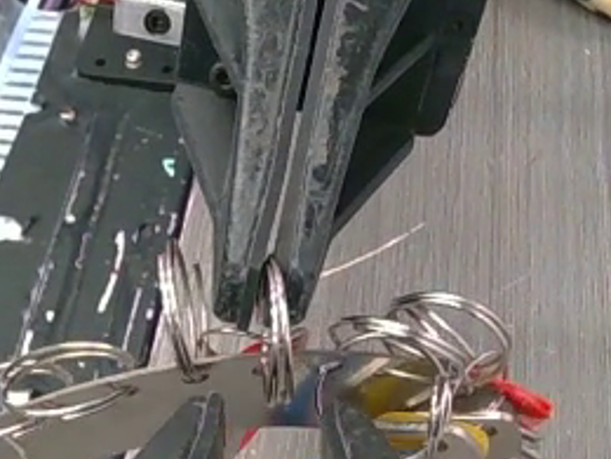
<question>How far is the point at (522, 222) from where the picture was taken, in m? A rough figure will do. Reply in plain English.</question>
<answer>The point at (522, 222) lies at roughly 0.50 m from the camera.</answer>
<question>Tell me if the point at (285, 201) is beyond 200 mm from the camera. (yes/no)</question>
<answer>No.</answer>
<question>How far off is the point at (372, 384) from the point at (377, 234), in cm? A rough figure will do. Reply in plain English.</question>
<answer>Straight-line distance, the point at (377, 234) to the point at (372, 384): 33 cm.</answer>
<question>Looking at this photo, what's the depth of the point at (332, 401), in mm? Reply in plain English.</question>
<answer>The range from the camera to the point at (332, 401) is 145 mm.</answer>
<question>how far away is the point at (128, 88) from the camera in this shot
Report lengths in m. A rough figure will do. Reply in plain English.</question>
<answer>Seen from the camera, the point at (128, 88) lies at a depth of 0.55 m.</answer>
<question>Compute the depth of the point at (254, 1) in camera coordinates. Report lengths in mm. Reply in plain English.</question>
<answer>The point at (254, 1) lies at roughly 149 mm from the camera.</answer>
